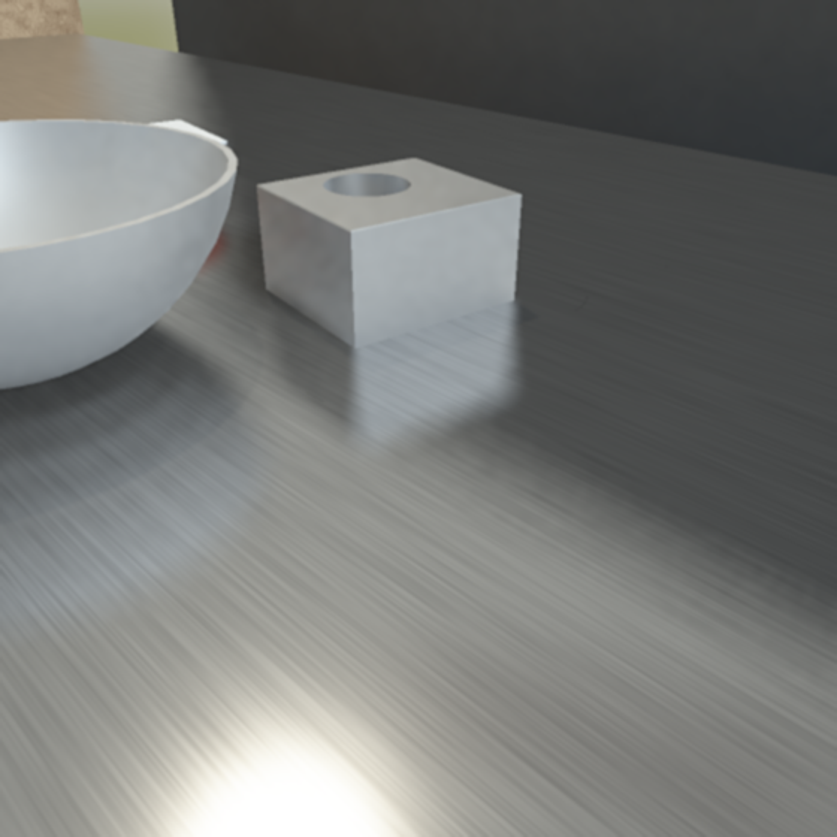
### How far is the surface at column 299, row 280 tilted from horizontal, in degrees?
90

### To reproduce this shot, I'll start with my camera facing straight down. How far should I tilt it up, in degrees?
59

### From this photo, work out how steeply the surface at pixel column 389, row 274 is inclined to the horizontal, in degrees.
90

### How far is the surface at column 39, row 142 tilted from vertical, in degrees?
17

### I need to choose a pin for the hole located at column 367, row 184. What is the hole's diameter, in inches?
1.4

